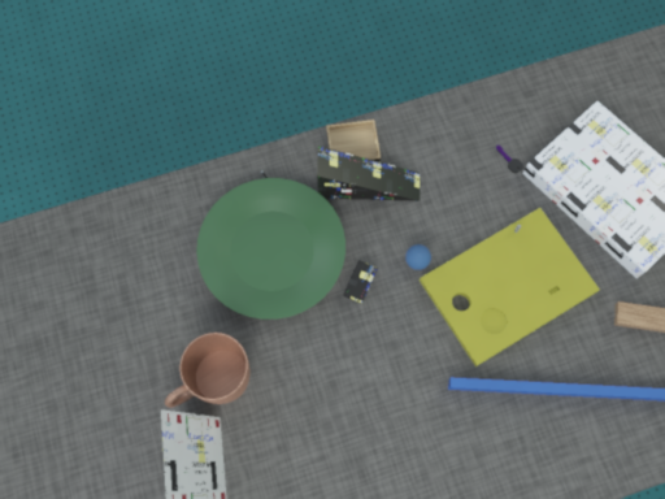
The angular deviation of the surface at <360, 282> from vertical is 89 degrees.
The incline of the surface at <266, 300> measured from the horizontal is 22 degrees.
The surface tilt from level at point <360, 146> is 0 degrees.
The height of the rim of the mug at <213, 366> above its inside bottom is 7.7 cm.
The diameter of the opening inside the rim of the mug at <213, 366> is 8.0 cm.
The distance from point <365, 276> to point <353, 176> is 13.8 cm.
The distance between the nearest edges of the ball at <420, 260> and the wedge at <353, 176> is 7.3 cm.
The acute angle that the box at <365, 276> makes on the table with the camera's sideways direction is 66 degrees.
